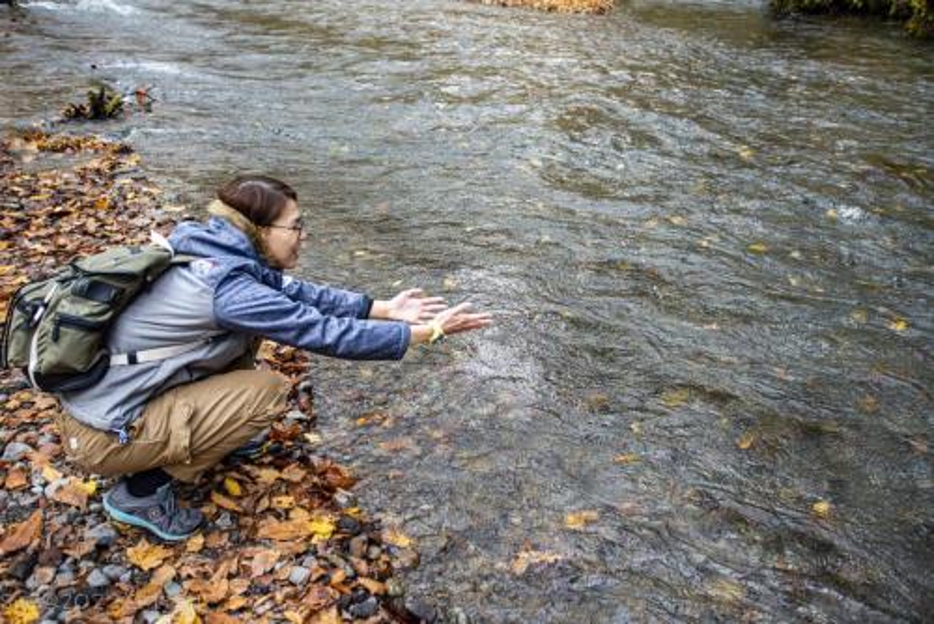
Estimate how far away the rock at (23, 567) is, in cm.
365.8
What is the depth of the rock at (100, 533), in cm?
387.7
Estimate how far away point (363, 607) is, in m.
3.570
